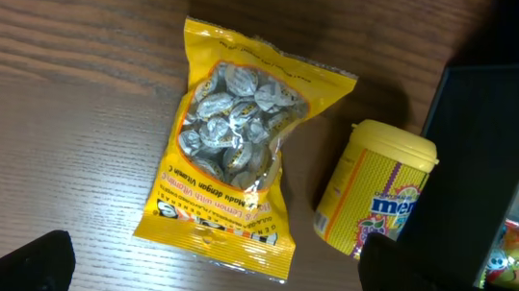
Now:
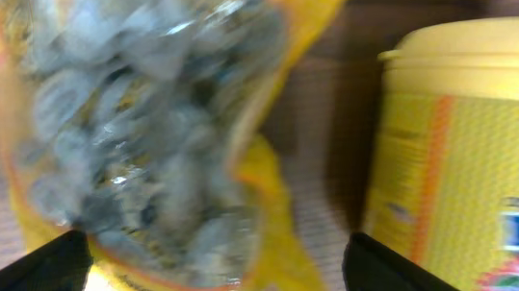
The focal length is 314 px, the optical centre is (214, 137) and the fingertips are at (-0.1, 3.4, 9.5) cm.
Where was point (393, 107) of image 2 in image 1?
[348, 148]
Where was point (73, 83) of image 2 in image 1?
[229, 99]
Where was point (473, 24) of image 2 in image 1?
[384, 126]
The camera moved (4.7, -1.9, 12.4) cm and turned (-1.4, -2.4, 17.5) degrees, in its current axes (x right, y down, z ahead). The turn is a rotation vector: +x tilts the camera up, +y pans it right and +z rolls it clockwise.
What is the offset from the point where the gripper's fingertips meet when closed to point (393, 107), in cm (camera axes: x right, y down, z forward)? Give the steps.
Same point in image 1: (348, 148)
Lens distortion: small
With the camera's turn undone = (348, 148) rotated by (1.4, 2.4, -17.5) degrees = (360, 97)
Shift in x = 360 - 393 = -33 px
Pixels from centre = 360 - 214 = 146 px
Depth = (focal length * move right - pixels from centre * move ahead) / shift = (314 * 4.7 - 146 * 12.4) / (-33) = (1475.8 - 1810.4) / (-33) = -334.6 / (-33) = 10.1 cm
Right of the camera = (x - centre x) * depth / focal length = (393 - 214) * 10.1 / 314 = 5.8 cm
Down from the camera = (y - centre y) * depth / focal length = (107 - 137) * 10.1 / 314 = -1.0 cm
From the fingertips = (right, down, depth) - fingertips = (5.8, -1.0, 10.1) - (-0.1, 3.4, 9.5) = (5.9, -4.4, 0.6) cm
Between the fingers? no
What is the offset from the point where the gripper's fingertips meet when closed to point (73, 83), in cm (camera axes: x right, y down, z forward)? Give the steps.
Same point in image 1: (229, 99)
Lens distortion: small
With the camera's turn undone = (229, 99) rotated by (1.4, 2.4, -17.5) degrees = (229, 86)
Shift in x = 229 - 73 = 156 px
Pixels from centre = 229 - 214 = 15 px
Depth = (focal length * move right - pixels from centre * move ahead) / shift = (314 * 4.7 - 15 * 12.4) / 156 = (1475.8 - 186) / 156 = 1289.8 / 156 = 8.3 cm
Right of the camera = (x - centre x) * depth / focal length = (73 - 214) * 8.3 / 314 = -3.7 cm
Down from the camera = (y - centre y) * depth / focal length = (83 - 137) * 8.3 / 314 = -1.4 cm
From the fingertips = (right, down, depth) - fingertips = (-3.7, -1.4, 8.3) - (-0.1, 3.4, 9.5) = (-3.6, -4.8, -1.2) cm
Between the fingers? no
